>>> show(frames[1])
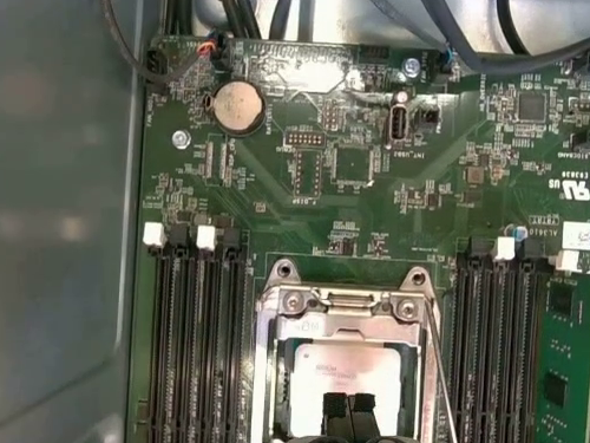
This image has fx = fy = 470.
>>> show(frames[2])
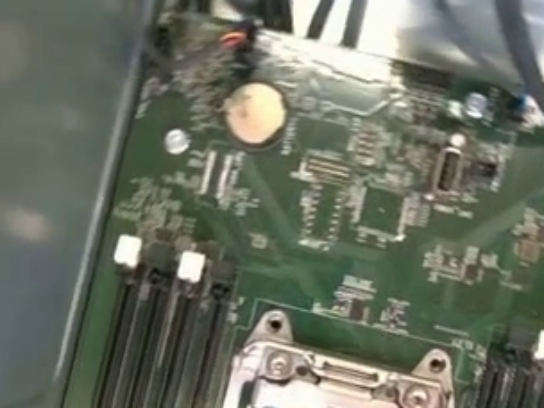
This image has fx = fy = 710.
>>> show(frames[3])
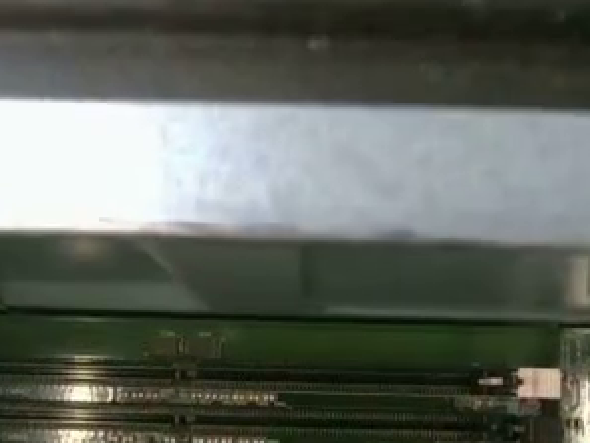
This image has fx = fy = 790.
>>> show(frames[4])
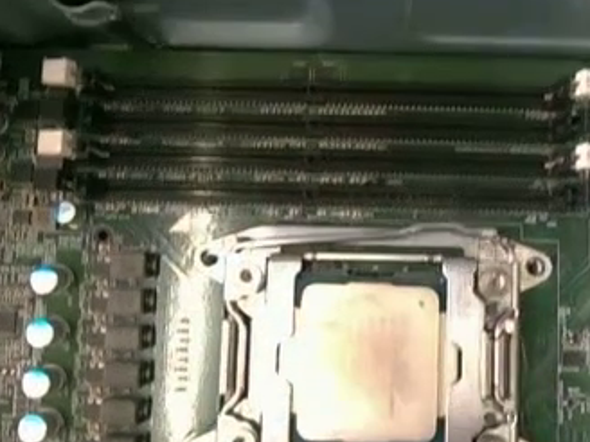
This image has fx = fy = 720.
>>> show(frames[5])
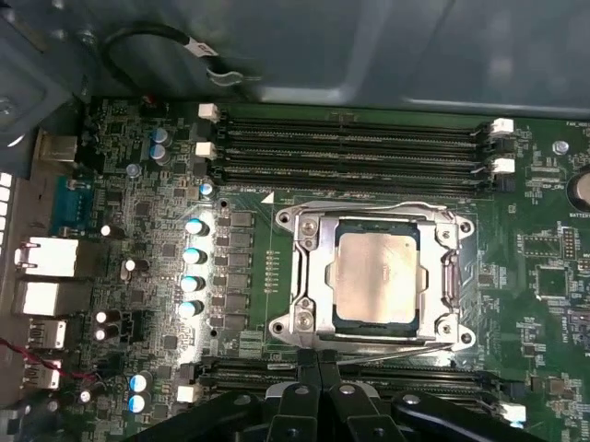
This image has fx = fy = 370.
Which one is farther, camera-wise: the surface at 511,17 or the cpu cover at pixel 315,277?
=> I think the cpu cover at pixel 315,277.
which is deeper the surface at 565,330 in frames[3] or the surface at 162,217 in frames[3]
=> The surface at 565,330 in frames[3].
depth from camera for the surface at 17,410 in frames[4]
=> The depth is 213 mm.
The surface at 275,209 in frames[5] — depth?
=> That's 191 mm.
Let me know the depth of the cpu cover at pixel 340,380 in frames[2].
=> I'd estimate 226 mm.
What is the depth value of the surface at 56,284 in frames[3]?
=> It's about 180 mm away.
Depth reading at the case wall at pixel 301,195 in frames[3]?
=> I'd say 38 mm.
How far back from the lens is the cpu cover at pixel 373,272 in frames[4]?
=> Its depth is about 203 mm.
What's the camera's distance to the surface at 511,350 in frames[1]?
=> Looks like 185 mm.
